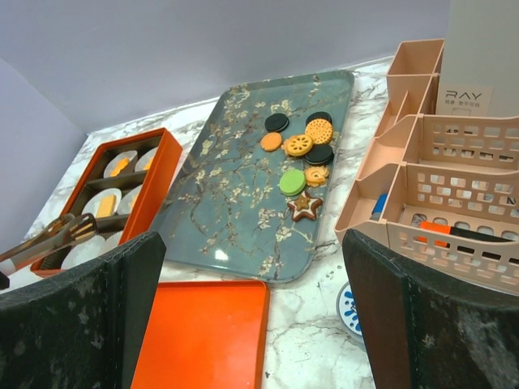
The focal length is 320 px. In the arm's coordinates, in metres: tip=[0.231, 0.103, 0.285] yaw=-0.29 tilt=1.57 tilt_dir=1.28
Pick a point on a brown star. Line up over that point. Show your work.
Brown star: at (306, 206)
Going straight down, the gripper lands at: (350, 364)
Gap right in the image ≈ -0.022 m
Gap up in the image ≈ 0.206 m
Image right, in the arm's axes = (cos(yaw), sin(yaw)) = (cos(-0.29), sin(-0.29)) = (0.958, -0.286)
Image up, in the arm's axes = (-sin(yaw), cos(yaw)) = (0.286, 0.958)
Move = gap right × image right + gap up × image up = -0.022 × (0.958, -0.286) + 0.206 × (0.286, 0.958) = (0.038, 0.204) m
New position = tip + move = (0.231, 0.103) + (0.038, 0.204) = (0.269, 0.307) m
Length of the move = √(0.038² + 0.204²) = 0.208 m
Lined up before the move (within 0.02 m)? 0.208 ≥ 0.02, so no
